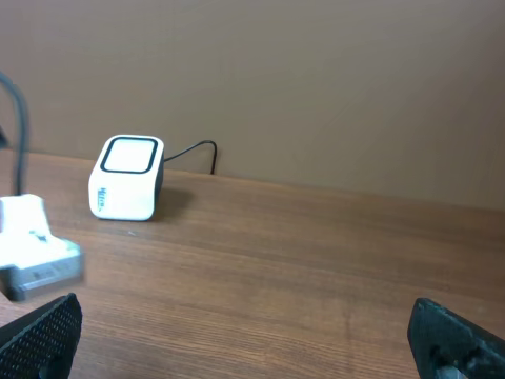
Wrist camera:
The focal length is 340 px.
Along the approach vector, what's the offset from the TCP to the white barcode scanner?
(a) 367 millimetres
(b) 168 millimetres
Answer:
(a) 367 millimetres
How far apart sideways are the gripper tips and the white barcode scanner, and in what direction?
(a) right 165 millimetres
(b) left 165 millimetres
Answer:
(b) left 165 millimetres
